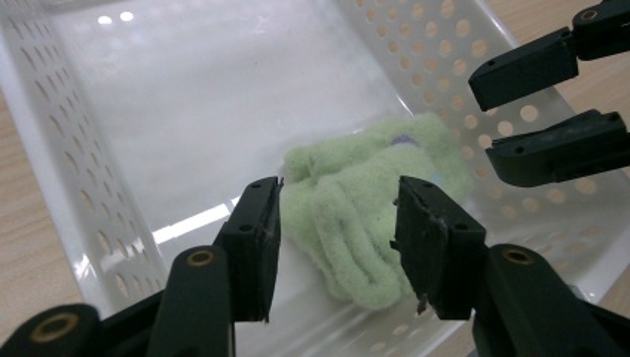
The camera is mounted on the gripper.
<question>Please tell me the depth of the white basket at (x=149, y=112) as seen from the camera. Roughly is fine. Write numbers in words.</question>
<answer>Seven inches.</answer>
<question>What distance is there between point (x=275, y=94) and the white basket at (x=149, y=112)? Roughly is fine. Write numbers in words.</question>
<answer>Three inches.</answer>
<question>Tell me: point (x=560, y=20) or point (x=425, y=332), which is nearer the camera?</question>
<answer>Point (x=425, y=332).</answer>
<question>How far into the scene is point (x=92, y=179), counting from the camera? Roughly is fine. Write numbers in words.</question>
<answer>Five inches.</answer>
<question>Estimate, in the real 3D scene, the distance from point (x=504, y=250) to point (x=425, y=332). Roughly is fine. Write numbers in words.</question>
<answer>Four inches.</answer>
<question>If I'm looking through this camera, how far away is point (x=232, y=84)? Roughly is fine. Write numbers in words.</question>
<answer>Eight inches.</answer>
